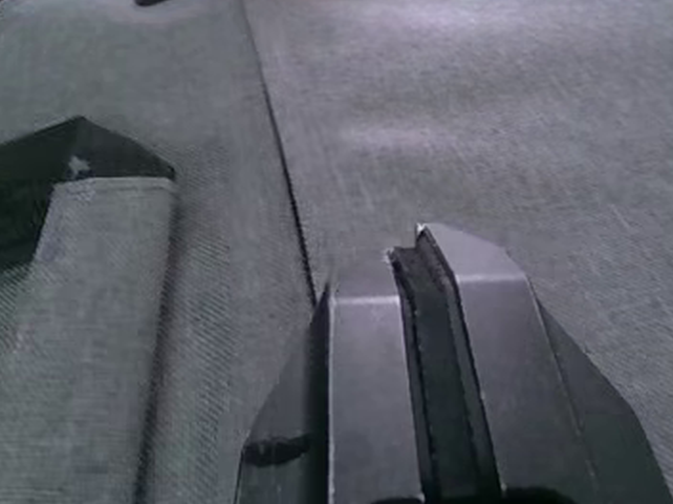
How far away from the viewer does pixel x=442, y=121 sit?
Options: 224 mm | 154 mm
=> 154 mm
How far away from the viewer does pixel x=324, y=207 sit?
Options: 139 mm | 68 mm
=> 139 mm
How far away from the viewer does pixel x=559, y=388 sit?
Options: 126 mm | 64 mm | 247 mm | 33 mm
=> 64 mm
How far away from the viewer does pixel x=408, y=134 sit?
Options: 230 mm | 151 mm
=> 151 mm
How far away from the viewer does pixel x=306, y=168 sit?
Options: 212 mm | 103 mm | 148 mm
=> 148 mm
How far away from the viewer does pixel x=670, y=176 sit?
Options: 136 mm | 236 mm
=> 136 mm
